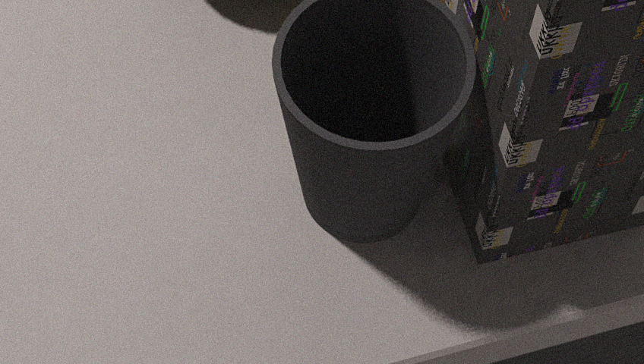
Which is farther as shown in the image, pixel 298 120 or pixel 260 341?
pixel 260 341

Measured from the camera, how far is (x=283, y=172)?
0.51m

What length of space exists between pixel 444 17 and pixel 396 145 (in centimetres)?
5.4

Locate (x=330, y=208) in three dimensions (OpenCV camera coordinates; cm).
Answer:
(0.3, 1.0, 47.0)

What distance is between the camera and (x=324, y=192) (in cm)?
45.8

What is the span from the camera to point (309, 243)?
496 mm

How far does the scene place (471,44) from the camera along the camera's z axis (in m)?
0.43

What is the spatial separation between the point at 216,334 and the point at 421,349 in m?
0.08

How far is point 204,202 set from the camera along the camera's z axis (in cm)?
50.4

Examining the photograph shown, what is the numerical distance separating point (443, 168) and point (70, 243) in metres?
0.15

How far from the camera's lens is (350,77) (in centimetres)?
48.0

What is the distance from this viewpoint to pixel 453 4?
441mm

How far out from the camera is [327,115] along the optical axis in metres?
0.49

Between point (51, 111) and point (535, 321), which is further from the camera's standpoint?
point (51, 111)

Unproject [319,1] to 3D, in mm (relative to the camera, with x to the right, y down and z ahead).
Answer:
(-1, -63, 437)

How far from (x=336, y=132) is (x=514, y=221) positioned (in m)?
0.09
